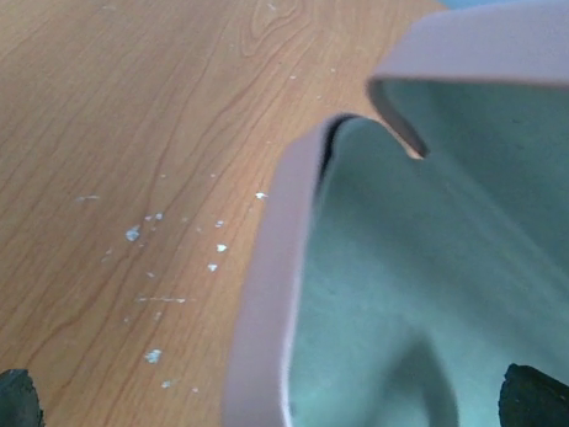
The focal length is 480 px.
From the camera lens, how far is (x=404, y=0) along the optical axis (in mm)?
530

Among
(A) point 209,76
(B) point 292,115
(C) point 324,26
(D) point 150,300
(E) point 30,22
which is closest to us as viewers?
(D) point 150,300

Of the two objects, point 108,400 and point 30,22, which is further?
point 30,22

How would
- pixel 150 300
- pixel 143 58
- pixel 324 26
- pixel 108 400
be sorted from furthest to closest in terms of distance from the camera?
pixel 324 26 > pixel 143 58 > pixel 150 300 > pixel 108 400

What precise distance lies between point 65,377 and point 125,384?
0.072 ft

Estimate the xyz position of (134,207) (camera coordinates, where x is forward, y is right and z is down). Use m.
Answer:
(0.222, -0.070, -0.003)

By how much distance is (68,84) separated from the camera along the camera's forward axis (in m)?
0.24

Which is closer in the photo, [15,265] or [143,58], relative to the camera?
[15,265]

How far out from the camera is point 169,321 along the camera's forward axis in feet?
0.66

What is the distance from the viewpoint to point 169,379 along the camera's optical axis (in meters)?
0.19

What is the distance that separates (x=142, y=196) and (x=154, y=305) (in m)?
0.06

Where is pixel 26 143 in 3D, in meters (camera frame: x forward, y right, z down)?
(0.209, -0.115, -0.031)

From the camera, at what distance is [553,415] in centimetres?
7.8

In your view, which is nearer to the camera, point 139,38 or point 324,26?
point 139,38

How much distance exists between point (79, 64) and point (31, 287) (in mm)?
127

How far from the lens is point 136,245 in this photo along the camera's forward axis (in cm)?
21.2

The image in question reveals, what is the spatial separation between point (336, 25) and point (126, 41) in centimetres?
20.8

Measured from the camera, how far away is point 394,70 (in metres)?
0.08

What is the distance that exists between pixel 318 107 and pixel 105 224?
18.4cm

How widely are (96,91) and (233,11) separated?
14.4 centimetres

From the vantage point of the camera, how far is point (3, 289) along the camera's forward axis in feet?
0.57

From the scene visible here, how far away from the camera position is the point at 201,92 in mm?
286

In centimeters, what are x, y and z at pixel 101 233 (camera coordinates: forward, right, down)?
(20.6, -8.0, 0.9)
